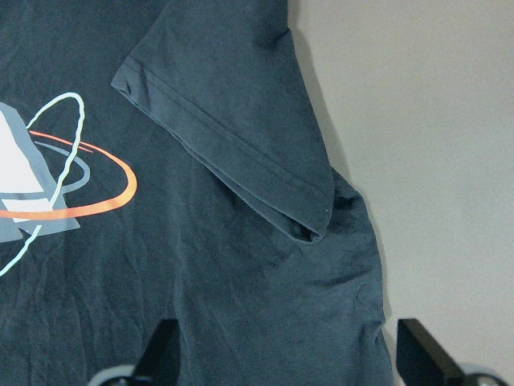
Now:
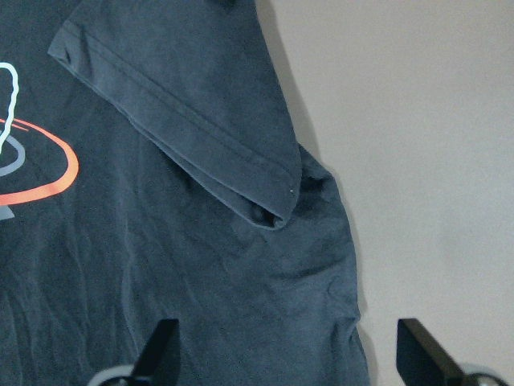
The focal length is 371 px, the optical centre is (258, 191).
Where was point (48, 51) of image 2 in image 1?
[111, 84]
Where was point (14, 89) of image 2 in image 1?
[81, 116]
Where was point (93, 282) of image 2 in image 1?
[149, 285]
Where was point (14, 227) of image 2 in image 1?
[80, 237]
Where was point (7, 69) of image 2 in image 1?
[75, 98]
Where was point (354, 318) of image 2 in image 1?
[380, 321]
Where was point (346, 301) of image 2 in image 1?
[373, 306]
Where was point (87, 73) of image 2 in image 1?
[145, 103]
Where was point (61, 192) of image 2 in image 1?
[121, 206]
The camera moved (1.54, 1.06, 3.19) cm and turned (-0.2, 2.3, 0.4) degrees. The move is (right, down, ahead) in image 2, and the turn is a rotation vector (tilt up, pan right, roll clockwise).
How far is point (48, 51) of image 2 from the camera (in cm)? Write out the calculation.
In image 1: (111, 84)
Lens distortion: small
With the camera's turn undone = (111, 84) rotated by (0.2, -2.3, -0.4) degrees = (93, 82)
Disparity in x = 93 - 48 = 45 px
Pixels from centre = 93 - 258 = -165 px
Depth = (focal length * move right - pixels from centre * move ahead) / disparity = (371 * 1.54 - (-165) * 3.19) / 45 = (571.34 - (-526.35)) / 45 = 1097.69 / 45 = 24.4 cm
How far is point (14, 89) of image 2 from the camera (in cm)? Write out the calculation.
In image 1: (81, 116)
Lens distortion: small
With the camera's turn undone = (81, 116) rotated by (0.2, -2.3, -0.4) degrees = (62, 114)
Disparity in x = 62 - 14 = 48 px
Pixels from centre = 62 - 258 = -196 px
Depth = (focal length * move right - pixels from centre * move ahead) / disparity = (371 * 1.54 - (-196) * 3.19) / 48 = (571.34 - (-625.24)) / 48 = 1196.58 / 48 = 24.9 cm
